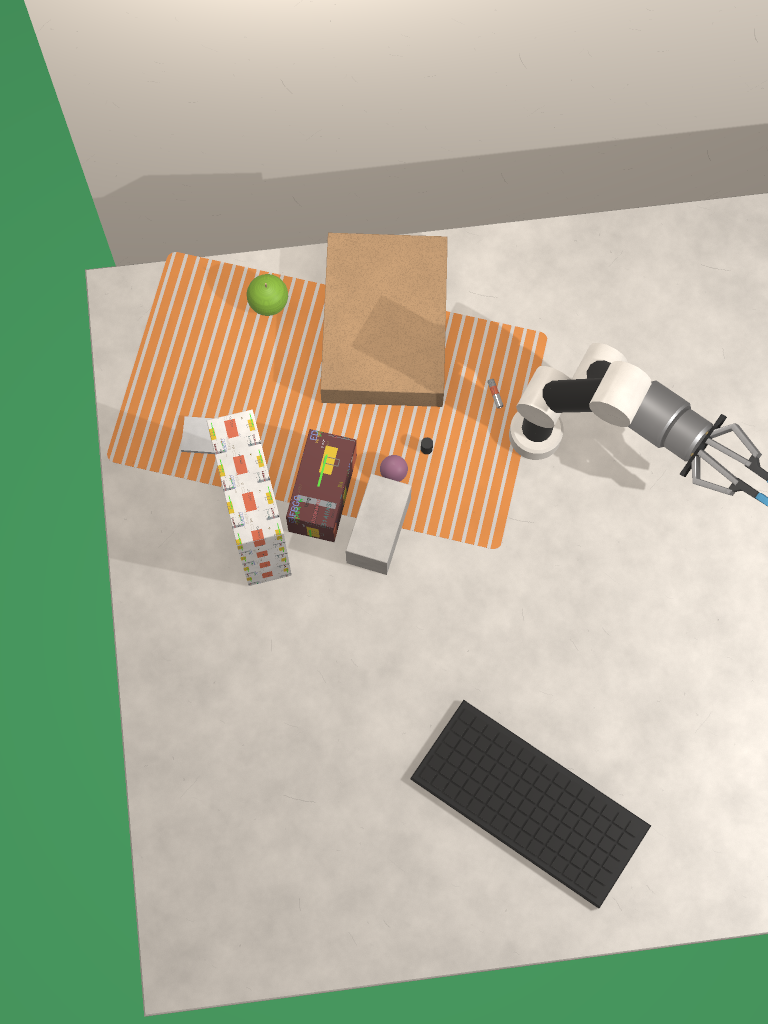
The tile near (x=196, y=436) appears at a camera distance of 2.32 meters.
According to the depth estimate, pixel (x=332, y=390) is 2.30 meters from the camera.
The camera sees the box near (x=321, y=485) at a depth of 2.23 meters.
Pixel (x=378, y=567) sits 2.24 meters from the camera.
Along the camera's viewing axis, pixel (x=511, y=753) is 2.18 meters out.
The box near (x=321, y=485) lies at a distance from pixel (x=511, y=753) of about 0.45 meters.
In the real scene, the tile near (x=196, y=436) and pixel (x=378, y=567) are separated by 0.33 meters, point to point.
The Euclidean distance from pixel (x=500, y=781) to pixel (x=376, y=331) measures 0.66 meters.
